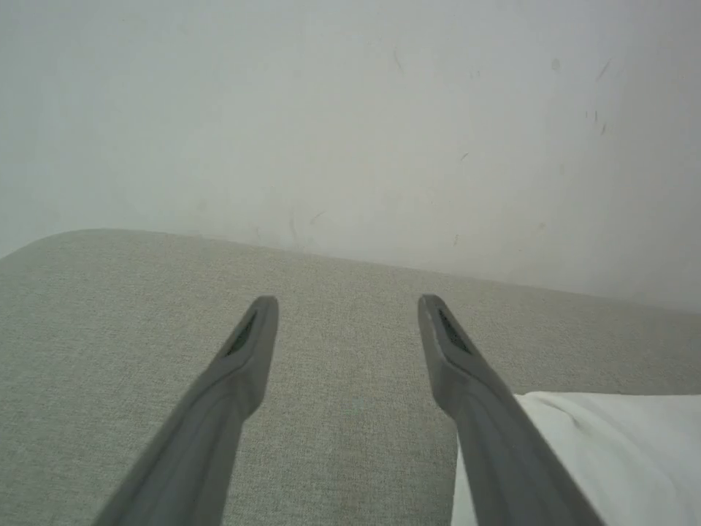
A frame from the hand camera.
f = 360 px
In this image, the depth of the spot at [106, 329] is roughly 28 centimetres.
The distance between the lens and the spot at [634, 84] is 45 centimetres.
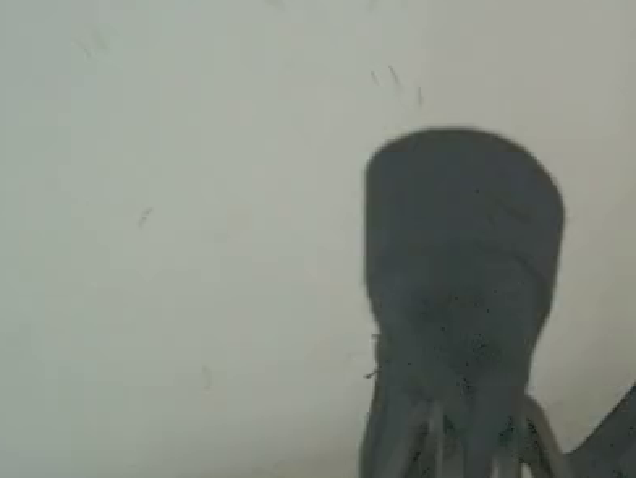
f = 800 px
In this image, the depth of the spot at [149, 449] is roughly 60 centimetres.
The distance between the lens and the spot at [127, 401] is 58 centimetres.
